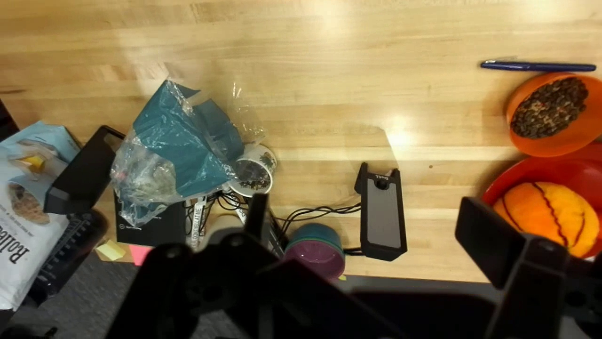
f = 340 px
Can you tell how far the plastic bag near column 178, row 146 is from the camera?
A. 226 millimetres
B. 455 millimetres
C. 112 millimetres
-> B. 455 millimetres
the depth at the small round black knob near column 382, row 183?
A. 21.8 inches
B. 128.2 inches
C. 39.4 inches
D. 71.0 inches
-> A. 21.8 inches
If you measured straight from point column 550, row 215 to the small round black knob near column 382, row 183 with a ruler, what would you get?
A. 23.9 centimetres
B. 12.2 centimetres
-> A. 23.9 centimetres
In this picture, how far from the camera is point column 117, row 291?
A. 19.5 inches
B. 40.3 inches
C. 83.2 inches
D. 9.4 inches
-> C. 83.2 inches
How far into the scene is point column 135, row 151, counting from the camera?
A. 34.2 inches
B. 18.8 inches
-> B. 18.8 inches
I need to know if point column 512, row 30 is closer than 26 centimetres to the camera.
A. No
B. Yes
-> A. No
